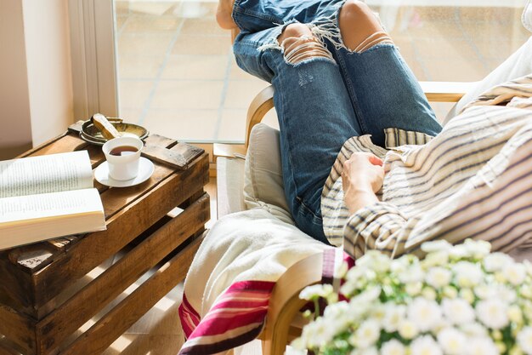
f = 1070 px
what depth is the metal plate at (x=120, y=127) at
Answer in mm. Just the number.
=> 2539
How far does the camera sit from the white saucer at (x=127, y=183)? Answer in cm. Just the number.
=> 231
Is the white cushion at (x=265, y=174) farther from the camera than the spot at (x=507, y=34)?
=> No
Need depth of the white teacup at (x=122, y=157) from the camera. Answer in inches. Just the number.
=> 90
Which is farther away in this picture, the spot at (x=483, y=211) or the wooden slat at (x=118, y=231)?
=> wooden slat at (x=118, y=231)
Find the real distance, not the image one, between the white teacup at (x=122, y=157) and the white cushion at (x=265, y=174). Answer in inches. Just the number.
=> 12
